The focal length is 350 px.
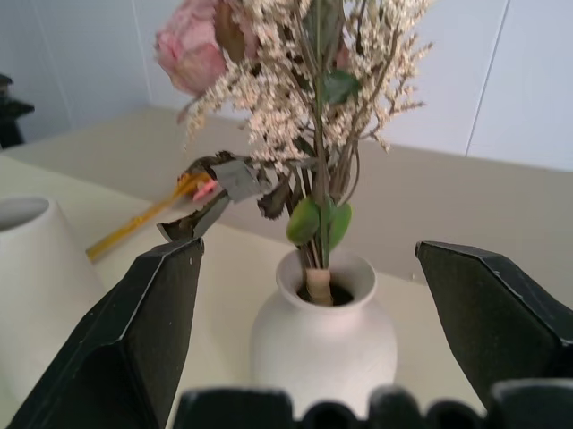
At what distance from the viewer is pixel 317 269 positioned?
178 mm

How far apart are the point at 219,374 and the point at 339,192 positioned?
194mm

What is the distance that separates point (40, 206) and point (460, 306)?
248 millimetres

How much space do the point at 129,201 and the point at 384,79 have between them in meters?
0.473

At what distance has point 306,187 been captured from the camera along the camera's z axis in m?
0.153

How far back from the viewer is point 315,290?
181 millimetres

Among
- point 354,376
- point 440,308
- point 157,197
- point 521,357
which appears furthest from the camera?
point 157,197

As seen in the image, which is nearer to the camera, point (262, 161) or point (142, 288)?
point (142, 288)

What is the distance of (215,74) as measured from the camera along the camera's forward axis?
0.139 meters

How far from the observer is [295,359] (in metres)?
0.166

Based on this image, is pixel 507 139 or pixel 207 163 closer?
pixel 207 163

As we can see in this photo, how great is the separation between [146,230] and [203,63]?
0.359 meters

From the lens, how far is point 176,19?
0.440ft

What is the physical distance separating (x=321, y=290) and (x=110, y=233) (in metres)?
0.339

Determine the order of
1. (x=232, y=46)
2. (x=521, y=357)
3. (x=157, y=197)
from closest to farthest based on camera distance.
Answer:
(x=521, y=357), (x=232, y=46), (x=157, y=197)

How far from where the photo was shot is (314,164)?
5.79 inches

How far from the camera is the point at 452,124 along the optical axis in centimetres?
63.5

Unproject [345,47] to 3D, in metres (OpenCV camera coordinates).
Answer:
(0.022, -0.060, 0.126)

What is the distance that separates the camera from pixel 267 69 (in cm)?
12.4

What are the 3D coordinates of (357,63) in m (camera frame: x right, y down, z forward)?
(0.027, -0.055, 0.129)

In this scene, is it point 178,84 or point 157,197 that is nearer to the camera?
point 178,84

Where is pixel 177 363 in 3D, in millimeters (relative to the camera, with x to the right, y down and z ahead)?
(-24, 34, 79)

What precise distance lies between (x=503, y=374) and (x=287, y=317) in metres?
0.113
